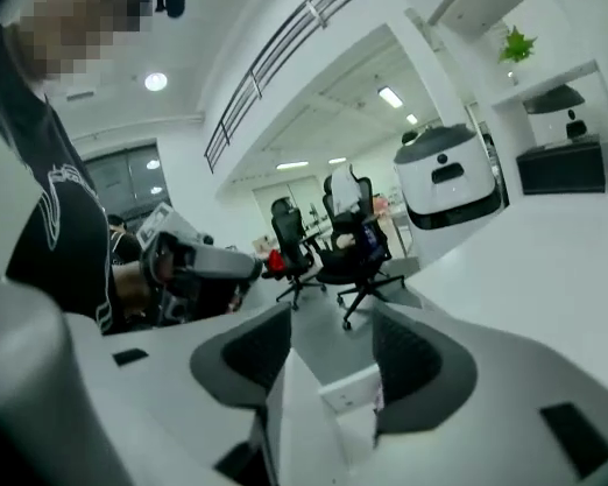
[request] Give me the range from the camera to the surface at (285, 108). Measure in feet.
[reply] 6.5 ft
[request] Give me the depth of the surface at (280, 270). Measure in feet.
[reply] 6.3 ft
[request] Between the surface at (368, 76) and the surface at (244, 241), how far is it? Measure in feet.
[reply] 16.0 ft
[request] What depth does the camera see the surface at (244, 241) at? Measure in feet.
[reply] 16.6 ft
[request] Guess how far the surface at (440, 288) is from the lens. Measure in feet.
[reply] 0.7 ft
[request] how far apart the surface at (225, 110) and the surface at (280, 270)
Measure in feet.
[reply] 11.3 ft
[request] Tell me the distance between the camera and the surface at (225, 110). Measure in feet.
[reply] 9.6 ft
